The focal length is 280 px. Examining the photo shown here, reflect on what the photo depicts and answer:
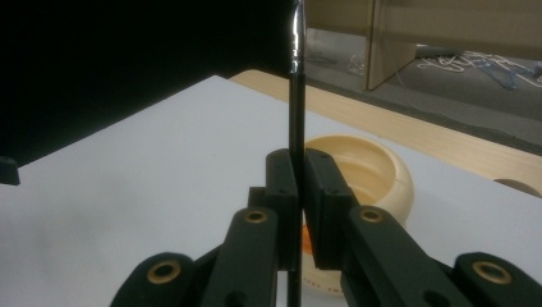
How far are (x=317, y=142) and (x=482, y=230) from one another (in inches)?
7.10

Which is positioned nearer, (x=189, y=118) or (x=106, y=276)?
(x=106, y=276)

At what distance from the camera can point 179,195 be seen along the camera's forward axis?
1.138 ft

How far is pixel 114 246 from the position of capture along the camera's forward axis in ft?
0.99

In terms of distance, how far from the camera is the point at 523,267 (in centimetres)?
22.9

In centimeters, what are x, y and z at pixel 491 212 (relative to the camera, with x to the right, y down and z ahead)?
(21.9, 5.9, 27.3)

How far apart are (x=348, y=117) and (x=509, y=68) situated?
2154mm

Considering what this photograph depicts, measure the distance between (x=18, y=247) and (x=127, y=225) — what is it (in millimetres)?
124

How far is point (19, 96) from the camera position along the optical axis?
649 mm

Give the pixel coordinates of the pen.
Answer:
[297,115]

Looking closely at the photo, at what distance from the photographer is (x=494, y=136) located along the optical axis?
1.41 metres

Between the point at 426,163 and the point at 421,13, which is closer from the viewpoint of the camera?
the point at 426,163

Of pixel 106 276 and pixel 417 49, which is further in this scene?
pixel 417 49

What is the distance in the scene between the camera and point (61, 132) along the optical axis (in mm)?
735

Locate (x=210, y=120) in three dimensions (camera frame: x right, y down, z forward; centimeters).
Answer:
(-10.3, -5.5, 47.4)

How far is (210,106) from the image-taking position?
20.08 inches

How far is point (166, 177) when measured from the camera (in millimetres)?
377

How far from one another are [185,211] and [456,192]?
301 mm
